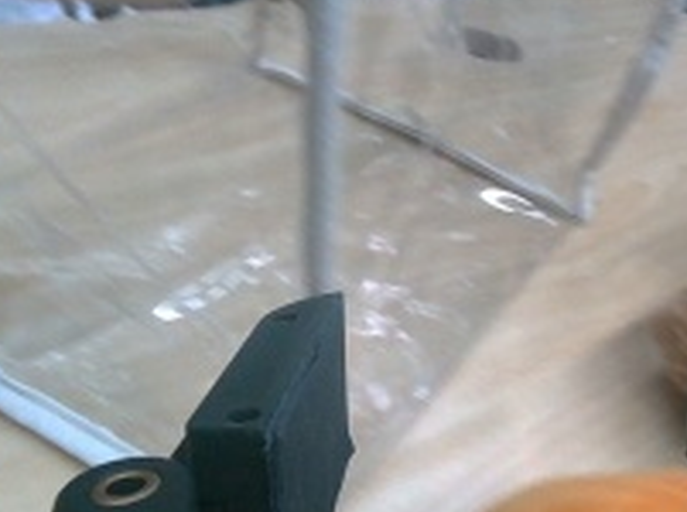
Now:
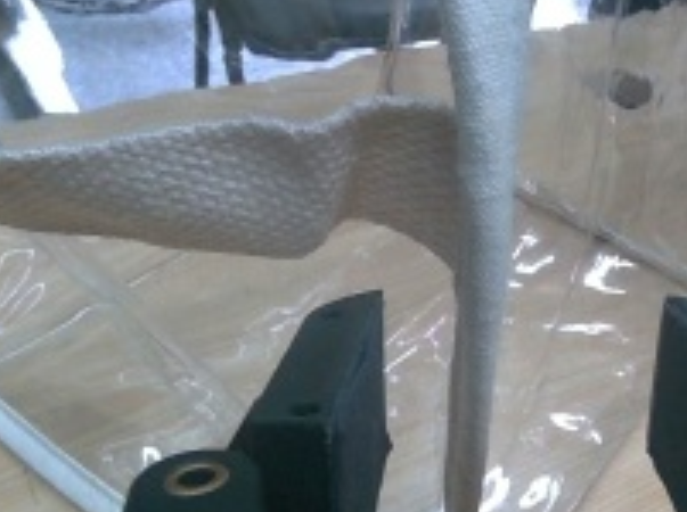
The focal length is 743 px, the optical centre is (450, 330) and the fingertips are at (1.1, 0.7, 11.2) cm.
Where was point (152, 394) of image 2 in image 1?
[24, 282]
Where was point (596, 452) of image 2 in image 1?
[461, 338]
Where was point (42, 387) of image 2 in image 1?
out of view
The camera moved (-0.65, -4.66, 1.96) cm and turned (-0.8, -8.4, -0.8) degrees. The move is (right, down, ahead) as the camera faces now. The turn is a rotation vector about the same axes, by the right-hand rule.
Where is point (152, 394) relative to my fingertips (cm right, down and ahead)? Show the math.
In image 1: (24, 282)
Lens distortion: small
Without the rotation = (24, 282) rotated by (0.8, 8.4, 0.8) degrees = (159, 270)
Disparity in y = 270 - 394 = -124 px
Pixels from centre = 270 - 330 = -60 px
Depth = (focal length * move down - pixels from centre * move ahead) / disparity = (743 * (-4.66) - (-60) * 1.96) / (-124) = (-3462.38 - (-117.6)) / (-124) = -3344.78 / (-124) = 27.0 cm
Right of the camera = (x - centre x) * depth / focal length = (152 - 450) * 27.0 / 743 = -10.8 cm
Down from the camera = (y - centre y) * depth / focal length = (394 - 330) * 27.0 / 743 = 2.3 cm
Offset = (right, down, depth) - fingertips = (-10.8, 2.3, 27.0) - (1.1, 0.7, 11.2) = (-11.9, 1.6, 15.8) cm
Would closing now pinch that exact spot? no
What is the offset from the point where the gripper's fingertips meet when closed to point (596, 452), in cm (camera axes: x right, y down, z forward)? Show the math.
In image 1: (461, 338)
Lens distortion: small
Without the rotation = (461, 338) rotated by (0.8, 8.4, 0.8) degrees = (571, 329)
Disparity in y = 329 - 452 = -123 px
Pixels from centre = 329 - 330 = -1 px
Depth = (focal length * move down - pixels from centre * move ahead) / disparity = (743 * (-4.66) - (-1) * 1.96) / (-123) = (-3462.38 - (-1.96)) / (-123) = -3460.42 / (-123) = 28.1 cm
Right of the camera = (x - centre x) * depth / focal length = (596 - 450) * 28.1 / 743 = 5.5 cm
Down from the camera = (y - centre y) * depth / focal length = (452 - 330) * 28.1 / 743 = 4.6 cm
Offset = (right, down, depth) - fingertips = (5.5, 4.6, 28.1) - (1.1, 0.7, 11.2) = (4.4, 3.9, 16.9) cm
Would closing now pinch that exact spot? no
